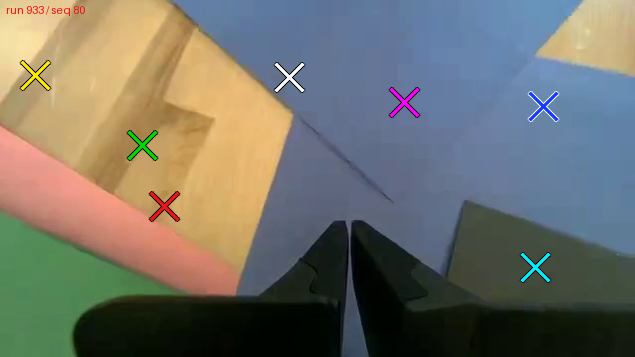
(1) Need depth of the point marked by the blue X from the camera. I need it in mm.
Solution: around 130 mm
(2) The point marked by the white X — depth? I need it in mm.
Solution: around 133 mm
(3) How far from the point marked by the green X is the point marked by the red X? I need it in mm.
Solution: around 27 mm
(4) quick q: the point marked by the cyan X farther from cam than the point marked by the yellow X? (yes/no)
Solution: no
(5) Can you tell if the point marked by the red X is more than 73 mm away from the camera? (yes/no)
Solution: yes
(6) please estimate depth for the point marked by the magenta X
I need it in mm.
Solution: around 130 mm
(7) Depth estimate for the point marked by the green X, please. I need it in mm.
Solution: around 125 mm
